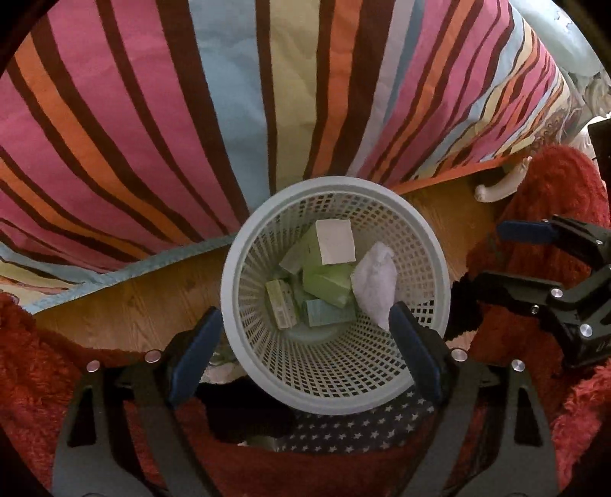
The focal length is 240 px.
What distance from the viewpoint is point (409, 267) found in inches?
11.14

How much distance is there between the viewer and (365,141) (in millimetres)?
192

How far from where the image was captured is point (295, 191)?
22.2cm

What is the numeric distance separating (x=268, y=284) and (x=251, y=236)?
0.558 feet

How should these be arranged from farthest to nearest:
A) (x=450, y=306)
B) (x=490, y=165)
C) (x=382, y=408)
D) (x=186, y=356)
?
(x=490, y=165)
(x=450, y=306)
(x=382, y=408)
(x=186, y=356)

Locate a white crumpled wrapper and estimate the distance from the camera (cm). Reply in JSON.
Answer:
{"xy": [376, 283], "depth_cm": 29.8}

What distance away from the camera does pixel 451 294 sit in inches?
9.77

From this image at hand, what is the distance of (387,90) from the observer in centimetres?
14.0

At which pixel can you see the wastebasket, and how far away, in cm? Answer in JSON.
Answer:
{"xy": [244, 244], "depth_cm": 20.8}

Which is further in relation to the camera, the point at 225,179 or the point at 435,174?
the point at 435,174

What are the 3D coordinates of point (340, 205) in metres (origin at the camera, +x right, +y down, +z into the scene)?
(0.042, -0.052, 0.274)

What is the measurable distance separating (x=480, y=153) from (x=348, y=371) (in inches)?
17.05

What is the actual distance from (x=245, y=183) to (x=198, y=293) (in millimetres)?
290

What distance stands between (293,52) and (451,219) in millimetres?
584

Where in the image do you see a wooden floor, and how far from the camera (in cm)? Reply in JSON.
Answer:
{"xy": [126, 306], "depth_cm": 35.7}

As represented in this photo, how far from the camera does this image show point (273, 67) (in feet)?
0.333

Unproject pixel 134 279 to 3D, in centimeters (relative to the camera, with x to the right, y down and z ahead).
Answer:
(-33.5, 6.0, 37.1)

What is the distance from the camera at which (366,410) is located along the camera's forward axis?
191 millimetres

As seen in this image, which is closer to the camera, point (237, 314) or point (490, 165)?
point (237, 314)

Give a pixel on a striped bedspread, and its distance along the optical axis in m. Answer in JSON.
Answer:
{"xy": [267, 95], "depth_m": 0.118}

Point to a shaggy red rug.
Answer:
(38, 382)

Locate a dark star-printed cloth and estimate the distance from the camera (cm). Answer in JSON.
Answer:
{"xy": [355, 428], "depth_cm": 18.7}

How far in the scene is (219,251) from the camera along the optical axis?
16.48 inches
